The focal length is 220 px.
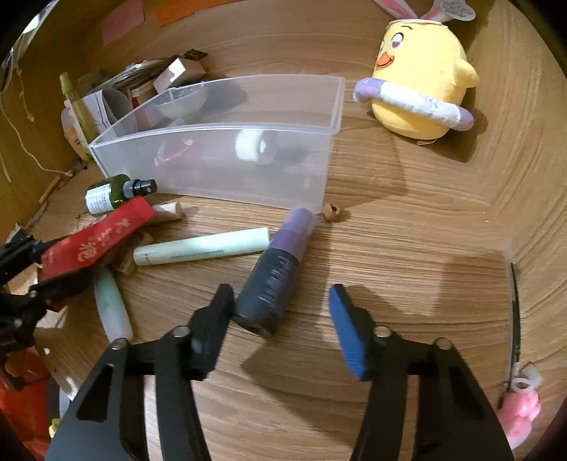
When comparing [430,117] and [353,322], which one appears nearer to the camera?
[353,322]

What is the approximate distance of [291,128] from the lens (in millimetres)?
112

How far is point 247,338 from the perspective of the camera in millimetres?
115

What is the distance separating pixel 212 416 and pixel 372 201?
19.4cm

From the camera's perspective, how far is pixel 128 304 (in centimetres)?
13.1

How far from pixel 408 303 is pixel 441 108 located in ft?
0.609

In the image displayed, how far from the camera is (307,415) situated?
84 millimetres

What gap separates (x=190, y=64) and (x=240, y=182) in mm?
310

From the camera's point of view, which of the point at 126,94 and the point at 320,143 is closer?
the point at 320,143

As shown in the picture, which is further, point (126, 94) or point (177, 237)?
point (126, 94)

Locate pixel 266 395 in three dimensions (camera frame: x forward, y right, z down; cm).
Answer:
(9.4, -0.7, 8.5)

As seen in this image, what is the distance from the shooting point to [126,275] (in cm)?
14.6

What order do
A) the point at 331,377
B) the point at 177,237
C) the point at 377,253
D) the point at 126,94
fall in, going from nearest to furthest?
1. the point at 331,377
2. the point at 377,253
3. the point at 177,237
4. the point at 126,94

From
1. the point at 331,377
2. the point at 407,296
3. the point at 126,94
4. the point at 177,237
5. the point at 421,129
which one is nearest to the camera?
the point at 331,377

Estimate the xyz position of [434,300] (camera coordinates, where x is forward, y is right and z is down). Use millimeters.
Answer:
(114, 103, 43)

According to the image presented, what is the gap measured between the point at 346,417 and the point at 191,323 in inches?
3.65

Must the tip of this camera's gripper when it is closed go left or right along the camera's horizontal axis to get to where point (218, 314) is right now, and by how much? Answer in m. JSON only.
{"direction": "left", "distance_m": 0.027}

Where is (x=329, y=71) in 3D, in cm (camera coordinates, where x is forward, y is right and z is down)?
(28.8, 8.4, -27.9)

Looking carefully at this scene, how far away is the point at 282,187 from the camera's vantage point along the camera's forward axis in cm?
15.6

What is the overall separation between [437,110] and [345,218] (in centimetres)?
15.0

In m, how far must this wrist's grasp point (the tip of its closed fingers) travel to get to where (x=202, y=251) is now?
0.059

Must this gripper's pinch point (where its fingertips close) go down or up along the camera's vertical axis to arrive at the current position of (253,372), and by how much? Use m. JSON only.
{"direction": "down", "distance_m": 0.038}

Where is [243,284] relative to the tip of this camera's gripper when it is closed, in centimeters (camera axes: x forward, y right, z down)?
(0.8, -2.5, -0.5)

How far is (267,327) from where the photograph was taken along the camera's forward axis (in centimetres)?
9.8

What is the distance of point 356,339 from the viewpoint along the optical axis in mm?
74

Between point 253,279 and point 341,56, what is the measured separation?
0.369 meters

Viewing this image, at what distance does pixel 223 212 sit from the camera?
17.9 cm
